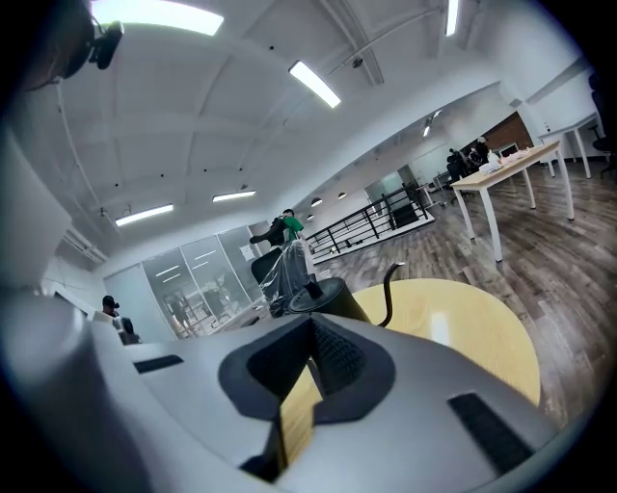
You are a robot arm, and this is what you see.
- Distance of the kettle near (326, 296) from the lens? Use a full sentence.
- The z-distance from the camera to the kettle near (326, 296) is 0.21 metres.
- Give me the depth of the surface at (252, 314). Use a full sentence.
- From where the picture was taken, the surface at (252, 314) is about 3.21 metres away.
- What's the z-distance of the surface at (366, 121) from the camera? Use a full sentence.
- The surface at (366, 121) has a depth from the camera of 2.63 metres.
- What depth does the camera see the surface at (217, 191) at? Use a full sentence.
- The camera sees the surface at (217, 191) at a depth of 3.99 metres.
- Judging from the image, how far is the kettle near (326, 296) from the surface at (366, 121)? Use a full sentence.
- Measured point to point, the kettle near (326, 296) and the surface at (366, 121) are 3.95 metres apart.
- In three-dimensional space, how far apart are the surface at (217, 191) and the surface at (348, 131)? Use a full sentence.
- Measured in 3D, the distance from the surface at (217, 191) to the surface at (348, 131) is 4.10 metres.
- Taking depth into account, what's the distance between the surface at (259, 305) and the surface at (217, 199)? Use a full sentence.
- The surface at (259, 305) and the surface at (217, 199) sit about 2.91 metres from each other.
